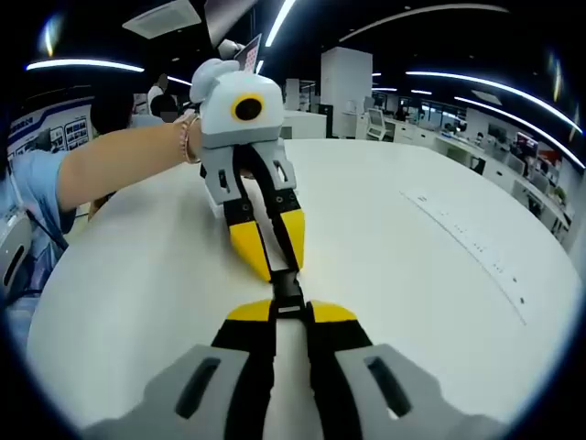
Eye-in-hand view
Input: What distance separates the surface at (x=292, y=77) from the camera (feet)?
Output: 13.0
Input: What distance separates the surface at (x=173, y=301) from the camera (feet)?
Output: 0.4
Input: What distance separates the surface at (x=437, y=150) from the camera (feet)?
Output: 5.4
